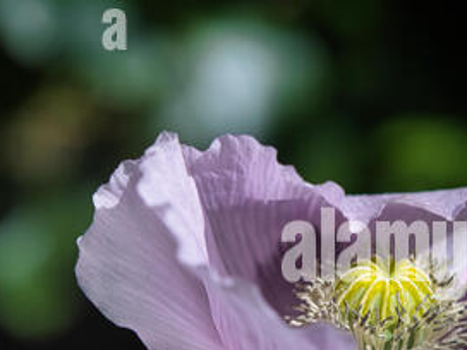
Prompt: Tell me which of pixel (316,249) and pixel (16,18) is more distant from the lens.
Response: pixel (16,18)

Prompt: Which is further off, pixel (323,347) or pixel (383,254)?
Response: pixel (383,254)

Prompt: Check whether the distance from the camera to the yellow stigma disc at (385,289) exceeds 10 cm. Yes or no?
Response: yes

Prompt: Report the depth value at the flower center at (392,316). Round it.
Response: about 28 cm

